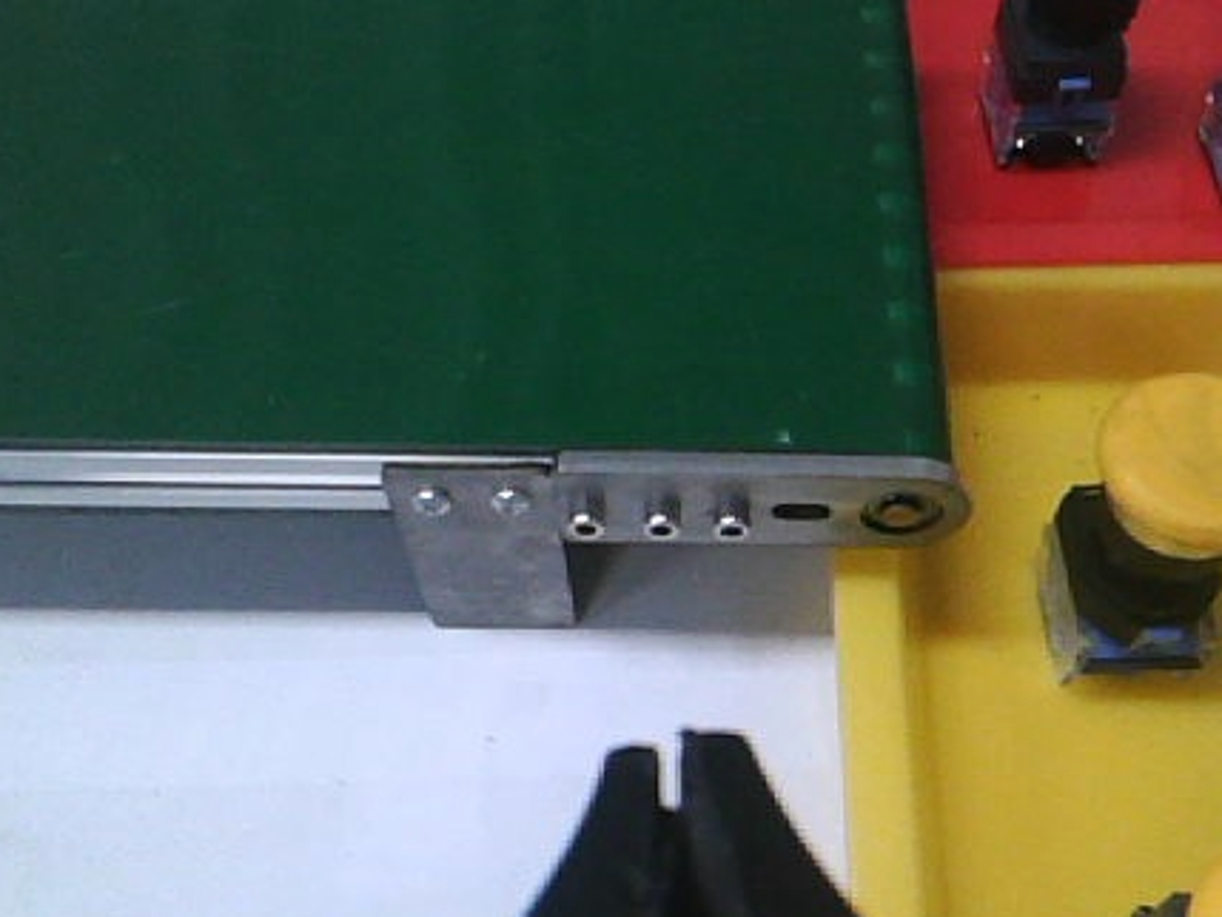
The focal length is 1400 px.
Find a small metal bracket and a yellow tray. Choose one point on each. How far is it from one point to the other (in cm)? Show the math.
Small metal bracket: pixel (482, 528), depth ≈ 28.7 cm
Yellow tray: pixel (1026, 807), depth ≈ 30.3 cm
Gap across the image ≈ 13.0 cm
Depth gap = 30.3 − 28.7 = 1.6 cm
Straight-line distance = √(gap across the image² + depth gap²) = √(13.0² + 1.6²) = 13.1 cm
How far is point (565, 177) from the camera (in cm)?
30.8
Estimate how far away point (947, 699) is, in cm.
31.6
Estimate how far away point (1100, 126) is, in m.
0.386
